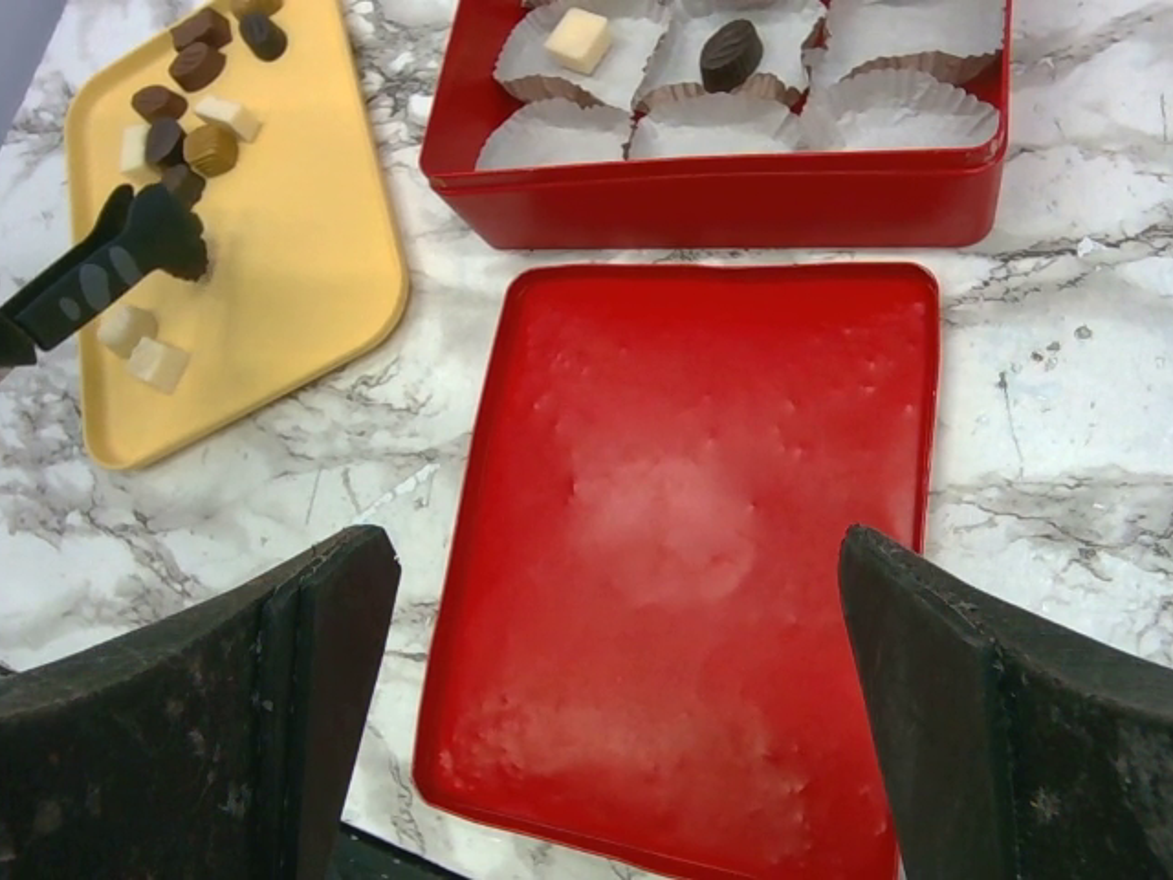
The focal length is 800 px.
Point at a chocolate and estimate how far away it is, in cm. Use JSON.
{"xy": [730, 54], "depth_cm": 37.7}
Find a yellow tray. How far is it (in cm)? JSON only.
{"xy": [294, 310], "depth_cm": 44.5}
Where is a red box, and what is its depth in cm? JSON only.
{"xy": [805, 200], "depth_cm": 32.0}
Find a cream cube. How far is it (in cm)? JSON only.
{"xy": [580, 37], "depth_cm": 40.8}
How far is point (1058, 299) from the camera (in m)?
0.316
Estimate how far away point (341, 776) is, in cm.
12.4
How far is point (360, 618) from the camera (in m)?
0.132
